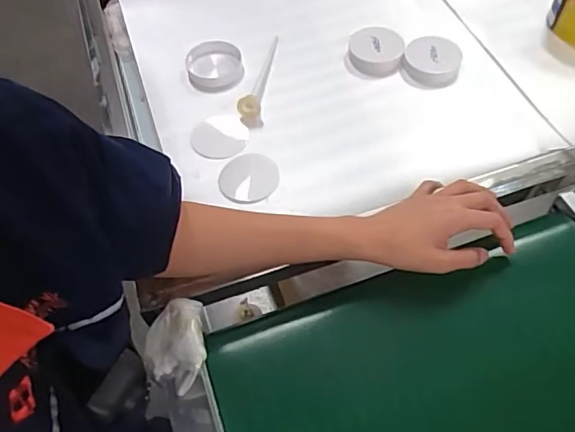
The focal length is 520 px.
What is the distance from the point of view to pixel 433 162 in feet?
2.042

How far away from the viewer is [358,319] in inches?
19.41

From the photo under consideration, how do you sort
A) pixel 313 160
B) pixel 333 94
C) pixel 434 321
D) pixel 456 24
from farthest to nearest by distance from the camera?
pixel 456 24 → pixel 333 94 → pixel 313 160 → pixel 434 321

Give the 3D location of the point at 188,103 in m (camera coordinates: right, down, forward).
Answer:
(-0.135, -0.154, 0.716)

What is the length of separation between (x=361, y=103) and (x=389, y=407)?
0.387 meters

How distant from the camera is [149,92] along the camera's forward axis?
2.409 ft

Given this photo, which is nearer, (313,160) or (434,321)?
(434,321)

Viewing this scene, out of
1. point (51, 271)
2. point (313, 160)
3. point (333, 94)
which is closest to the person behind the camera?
point (51, 271)

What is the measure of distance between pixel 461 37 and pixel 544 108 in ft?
0.526

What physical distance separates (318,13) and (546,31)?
33.5cm

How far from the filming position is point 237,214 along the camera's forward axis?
19.75 inches

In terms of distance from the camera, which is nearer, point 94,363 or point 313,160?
point 94,363

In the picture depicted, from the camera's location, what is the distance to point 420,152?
631 mm

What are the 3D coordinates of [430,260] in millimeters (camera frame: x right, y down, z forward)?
(131, 41, 480)

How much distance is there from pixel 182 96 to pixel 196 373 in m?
0.418

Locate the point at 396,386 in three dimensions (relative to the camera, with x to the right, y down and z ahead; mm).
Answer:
(96, 149, 459)

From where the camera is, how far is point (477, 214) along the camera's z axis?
49.2cm

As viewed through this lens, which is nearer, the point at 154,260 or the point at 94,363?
the point at 94,363

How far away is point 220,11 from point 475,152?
0.448 metres

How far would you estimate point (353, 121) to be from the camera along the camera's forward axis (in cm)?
66.2

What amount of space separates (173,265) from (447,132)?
37.3 cm

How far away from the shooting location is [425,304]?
0.496 meters

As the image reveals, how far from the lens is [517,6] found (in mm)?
805
